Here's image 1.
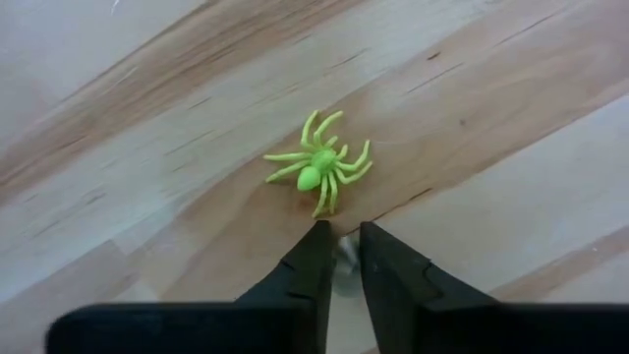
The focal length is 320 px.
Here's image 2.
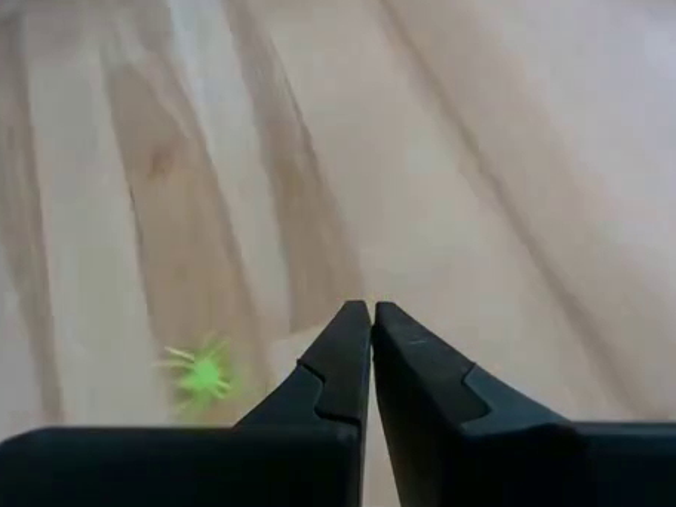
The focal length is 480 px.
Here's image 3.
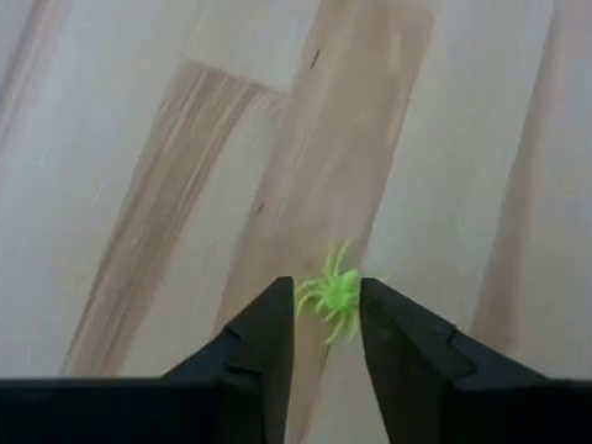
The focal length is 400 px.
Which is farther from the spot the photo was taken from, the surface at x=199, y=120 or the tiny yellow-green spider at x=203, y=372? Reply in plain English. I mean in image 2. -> Of the surface at x=199, y=120 and the tiny yellow-green spider at x=203, y=372, the one sitting further away is the surface at x=199, y=120.
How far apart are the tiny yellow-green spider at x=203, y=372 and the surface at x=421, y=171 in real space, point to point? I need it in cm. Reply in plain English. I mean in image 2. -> The vector from the tiny yellow-green spider at x=203, y=372 to the surface at x=421, y=171 has a length of 11.3 centimetres.
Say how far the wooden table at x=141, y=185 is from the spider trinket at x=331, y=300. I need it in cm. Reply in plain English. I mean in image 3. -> The distance of the wooden table at x=141, y=185 from the spider trinket at x=331, y=300 is about 7.8 centimetres.
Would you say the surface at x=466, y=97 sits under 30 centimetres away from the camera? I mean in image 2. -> Yes.
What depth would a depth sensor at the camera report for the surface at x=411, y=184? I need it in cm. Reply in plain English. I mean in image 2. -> Looking through the camera, the surface at x=411, y=184 is about 18.7 centimetres away.
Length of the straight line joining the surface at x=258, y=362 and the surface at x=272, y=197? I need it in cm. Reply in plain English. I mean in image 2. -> The distance separating the surface at x=258, y=362 and the surface at x=272, y=197 is roughly 6.7 centimetres.
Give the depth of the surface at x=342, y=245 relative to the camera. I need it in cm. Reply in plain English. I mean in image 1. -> Looking through the camera, the surface at x=342, y=245 is about 11.0 centimetres away.
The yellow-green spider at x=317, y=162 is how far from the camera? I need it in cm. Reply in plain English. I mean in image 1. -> The z-distance from the camera to the yellow-green spider at x=317, y=162 is 10.1 centimetres.
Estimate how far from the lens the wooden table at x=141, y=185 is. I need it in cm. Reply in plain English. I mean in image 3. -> From the lens, the wooden table at x=141, y=185 is about 14.1 centimetres away.
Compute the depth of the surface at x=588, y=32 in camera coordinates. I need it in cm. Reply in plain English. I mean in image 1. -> Measured from the camera, the surface at x=588, y=32 is 9.2 centimetres away.
